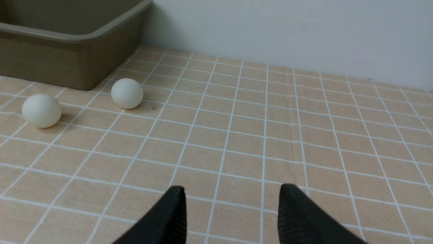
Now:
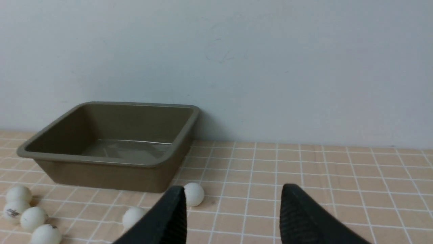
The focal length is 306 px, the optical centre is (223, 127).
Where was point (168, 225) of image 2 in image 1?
on the gripper
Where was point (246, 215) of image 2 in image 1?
[193, 125]
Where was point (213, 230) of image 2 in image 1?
[148, 136]
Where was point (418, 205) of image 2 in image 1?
[394, 136]
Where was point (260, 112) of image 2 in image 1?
[228, 16]
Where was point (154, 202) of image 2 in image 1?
[75, 99]
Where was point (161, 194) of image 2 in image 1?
[87, 92]
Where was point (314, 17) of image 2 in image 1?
out of view
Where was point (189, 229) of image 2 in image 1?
[117, 132]
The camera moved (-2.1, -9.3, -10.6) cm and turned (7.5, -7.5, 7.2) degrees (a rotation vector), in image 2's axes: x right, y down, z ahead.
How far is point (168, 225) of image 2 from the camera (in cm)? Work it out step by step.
In image 1: it moves with the camera, so can't triangulate
Estimated depth ≈ 8.8 cm
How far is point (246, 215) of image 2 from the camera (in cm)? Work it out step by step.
In image 1: (193, 125)
Lens distortion: small
With the camera's turn undone = (193, 125) rotated by (-7.5, 7.5, -7.2) degrees = (236, 166)
Disparity in y = 166 - 215 = -49 px
Pixels from centre = 166 - 127 = 39 px
Depth = (focal length * move down - pixels from centre * move ahead) / disparity = (306 * (-9.3) - 39 * (-10.6)) / (-49) = (-2845.8 - (-413.4)) / (-49) = -2432.4 / (-49) = 49.6 cm
